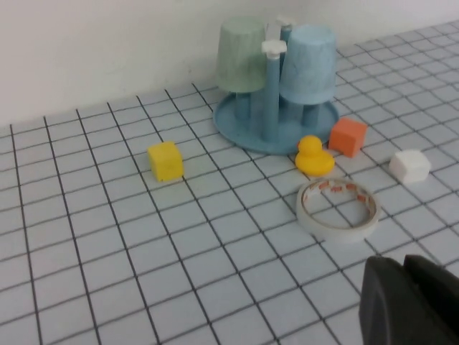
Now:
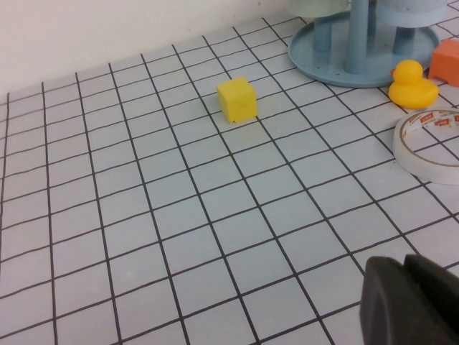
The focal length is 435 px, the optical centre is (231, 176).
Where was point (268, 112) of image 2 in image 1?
[193, 172]
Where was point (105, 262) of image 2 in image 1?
[34, 314]
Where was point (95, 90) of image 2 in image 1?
[29, 143]
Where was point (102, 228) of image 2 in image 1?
[32, 281]
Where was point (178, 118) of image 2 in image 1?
[110, 175]
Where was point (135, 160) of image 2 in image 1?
[66, 215]
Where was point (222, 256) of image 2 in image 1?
[146, 309]
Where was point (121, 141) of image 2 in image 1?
[53, 195]
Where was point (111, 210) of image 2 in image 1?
[41, 264]
